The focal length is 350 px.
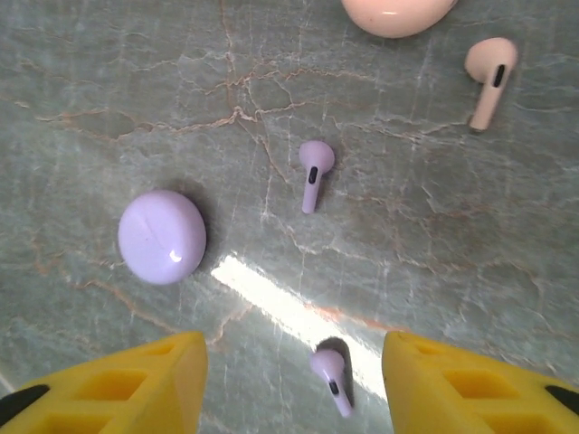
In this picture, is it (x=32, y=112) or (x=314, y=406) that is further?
(x=32, y=112)

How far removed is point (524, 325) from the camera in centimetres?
13.8

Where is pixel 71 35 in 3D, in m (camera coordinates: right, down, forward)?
(-0.137, -0.110, 0.216)

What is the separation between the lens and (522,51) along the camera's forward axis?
0.133 m

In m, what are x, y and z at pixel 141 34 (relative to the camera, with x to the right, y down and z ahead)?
(-0.085, -0.101, 0.196)

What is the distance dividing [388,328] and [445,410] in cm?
10.2

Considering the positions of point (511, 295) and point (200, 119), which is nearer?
point (511, 295)

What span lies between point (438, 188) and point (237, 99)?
0.104 meters

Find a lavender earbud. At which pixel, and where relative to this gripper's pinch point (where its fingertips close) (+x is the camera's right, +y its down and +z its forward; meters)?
[331, 380], offset (0.016, 0.038, 0.061)

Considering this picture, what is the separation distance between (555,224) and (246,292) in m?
0.137

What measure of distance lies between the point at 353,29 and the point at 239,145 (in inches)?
2.95

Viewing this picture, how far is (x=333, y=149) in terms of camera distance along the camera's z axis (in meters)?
0.161

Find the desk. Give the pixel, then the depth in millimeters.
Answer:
(407, 235), 152 millimeters

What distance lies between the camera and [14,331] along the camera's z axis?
0.252 metres

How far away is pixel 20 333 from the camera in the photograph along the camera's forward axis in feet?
0.817

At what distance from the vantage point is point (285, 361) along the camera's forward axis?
17.5cm

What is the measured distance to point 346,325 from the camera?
163mm

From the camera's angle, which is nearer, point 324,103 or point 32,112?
point 324,103

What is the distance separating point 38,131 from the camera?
23.1 cm
